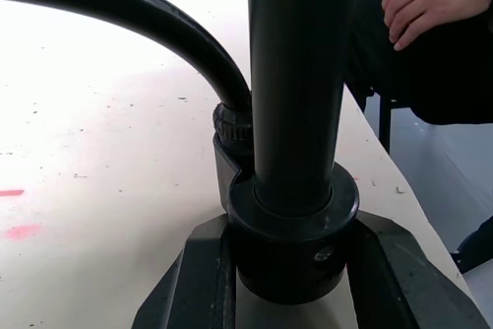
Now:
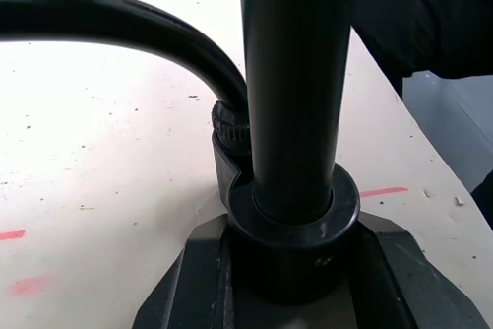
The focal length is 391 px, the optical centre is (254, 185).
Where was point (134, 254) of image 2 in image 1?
[117, 213]
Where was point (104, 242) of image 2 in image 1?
[92, 203]
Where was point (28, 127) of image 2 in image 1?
[34, 112]
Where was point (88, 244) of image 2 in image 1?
[78, 203]
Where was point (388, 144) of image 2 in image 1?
[346, 146]
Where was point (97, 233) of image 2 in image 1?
[87, 196]
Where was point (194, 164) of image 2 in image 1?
[177, 149]
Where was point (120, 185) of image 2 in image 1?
[111, 161]
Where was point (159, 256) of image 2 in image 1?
[139, 216]
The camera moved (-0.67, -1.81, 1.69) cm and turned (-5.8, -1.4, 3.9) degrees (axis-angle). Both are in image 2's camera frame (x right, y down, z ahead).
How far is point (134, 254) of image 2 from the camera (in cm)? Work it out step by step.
In image 1: (117, 213)
Lens distortion: small
With the camera's turn undone = (117, 213) rotated by (5.8, 1.4, -3.9) degrees = (129, 182)
Shift in y = 182 - 254 = -72 px
Pixels from centre = 182 - 185 = -3 px
Depth = (focal length * move down - pixels from centre * move ahead) / shift = (391 * (-1.81) - (-3) * 1.69) / (-72) = (-707.71 - (-5.07)) / (-72) = -702.64 / (-72) = 9.8 cm
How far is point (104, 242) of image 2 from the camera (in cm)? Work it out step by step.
In image 1: (92, 203)
Lens distortion: small
With the camera's turn undone = (92, 203) rotated by (5.8, 1.4, -3.9) degrees = (103, 174)
Shift in y = 174 - 242 = -68 px
Pixels from centre = 174 - 185 = -11 px
Depth = (focal length * move down - pixels from centre * move ahead) / shift = (391 * (-1.81) - (-11) * 1.69) / (-68) = (-707.71 - (-18.59)) / (-68) = -689.12 / (-68) = 10.1 cm
